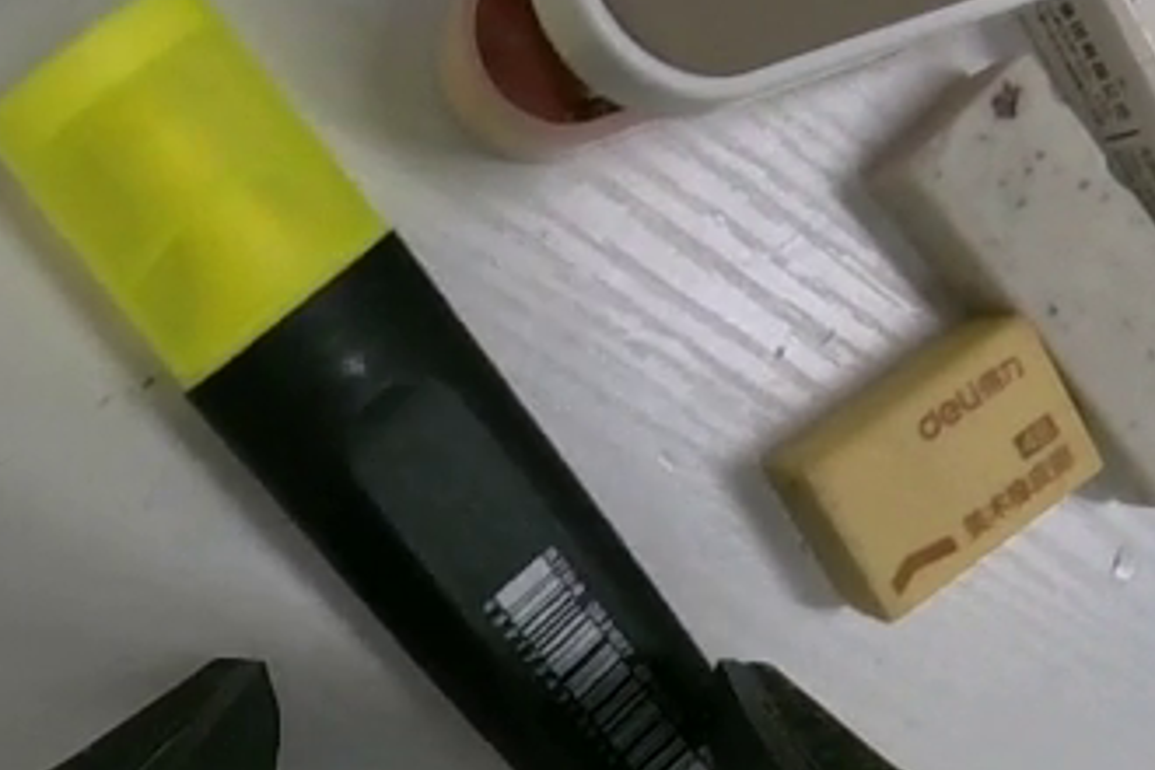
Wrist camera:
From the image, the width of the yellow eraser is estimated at 0.023 m.
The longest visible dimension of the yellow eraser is 0.034 m.
